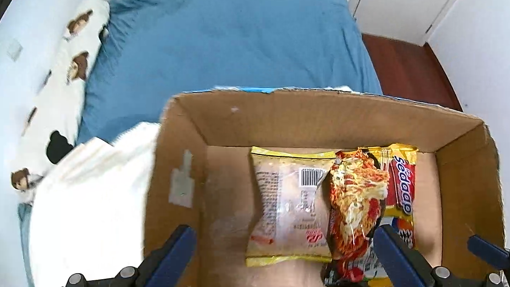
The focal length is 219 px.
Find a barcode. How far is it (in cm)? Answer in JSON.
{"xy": [311, 177], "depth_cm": 20.1}
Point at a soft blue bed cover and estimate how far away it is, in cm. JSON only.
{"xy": [229, 38], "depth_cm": 73.9}
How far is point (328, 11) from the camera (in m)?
0.801
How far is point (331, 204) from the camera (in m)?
0.216
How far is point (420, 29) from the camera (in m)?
1.359
